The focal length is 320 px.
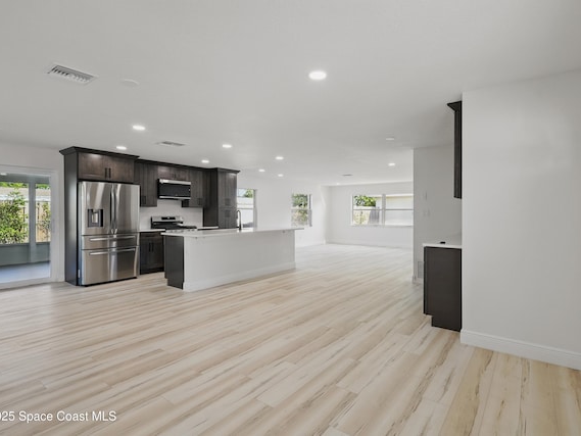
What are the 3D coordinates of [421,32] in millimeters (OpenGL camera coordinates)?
(859, 1219, -2072)

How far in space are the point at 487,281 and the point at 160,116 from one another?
4.09m

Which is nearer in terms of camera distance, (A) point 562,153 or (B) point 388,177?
(A) point 562,153

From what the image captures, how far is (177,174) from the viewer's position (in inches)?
312

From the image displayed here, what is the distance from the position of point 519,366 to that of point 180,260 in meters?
4.73

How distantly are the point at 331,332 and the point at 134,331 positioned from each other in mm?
2107

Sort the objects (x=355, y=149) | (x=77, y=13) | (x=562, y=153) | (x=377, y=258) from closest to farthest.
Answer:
(x=77, y=13) < (x=562, y=153) < (x=355, y=149) < (x=377, y=258)

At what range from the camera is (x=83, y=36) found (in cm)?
224

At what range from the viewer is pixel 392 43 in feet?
7.31

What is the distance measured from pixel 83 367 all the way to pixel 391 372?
2512mm

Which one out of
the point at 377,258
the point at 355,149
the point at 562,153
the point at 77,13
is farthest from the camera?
the point at 377,258

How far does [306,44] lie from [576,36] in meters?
1.81

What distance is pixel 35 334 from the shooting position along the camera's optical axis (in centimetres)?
350

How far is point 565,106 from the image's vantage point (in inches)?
102

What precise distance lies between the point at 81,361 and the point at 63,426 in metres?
0.94

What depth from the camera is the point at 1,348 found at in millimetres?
3135

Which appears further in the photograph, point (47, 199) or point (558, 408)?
point (47, 199)

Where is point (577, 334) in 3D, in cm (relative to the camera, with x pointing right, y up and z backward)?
(235, -96, -253)

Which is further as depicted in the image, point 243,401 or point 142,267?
point 142,267

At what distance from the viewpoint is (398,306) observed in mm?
4268

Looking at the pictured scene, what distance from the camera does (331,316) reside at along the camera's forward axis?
3.94 metres

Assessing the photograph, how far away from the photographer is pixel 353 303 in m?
4.45

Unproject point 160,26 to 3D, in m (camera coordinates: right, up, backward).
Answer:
(-0.83, 1.23, -2.10)
